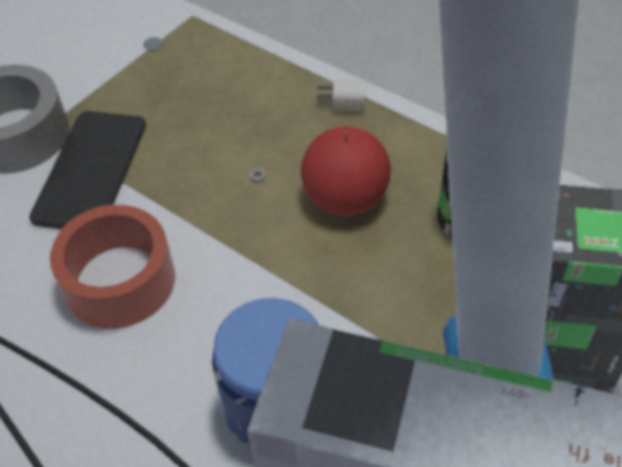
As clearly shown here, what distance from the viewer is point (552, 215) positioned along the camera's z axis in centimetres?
36.7

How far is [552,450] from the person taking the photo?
0.312 metres

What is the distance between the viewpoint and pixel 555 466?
0.308 metres

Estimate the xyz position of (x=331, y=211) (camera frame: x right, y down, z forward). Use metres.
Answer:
(0.019, -0.020, 0.743)

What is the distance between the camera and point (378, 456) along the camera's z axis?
0.313 metres

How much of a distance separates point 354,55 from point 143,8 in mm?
1152

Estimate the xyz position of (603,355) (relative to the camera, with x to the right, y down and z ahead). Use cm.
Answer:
(21.5, 9.0, 60.4)

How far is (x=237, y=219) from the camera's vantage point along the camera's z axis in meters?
0.772

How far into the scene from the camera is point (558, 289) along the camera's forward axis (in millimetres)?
549

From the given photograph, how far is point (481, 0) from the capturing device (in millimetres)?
269

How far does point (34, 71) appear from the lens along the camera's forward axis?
2.749 ft
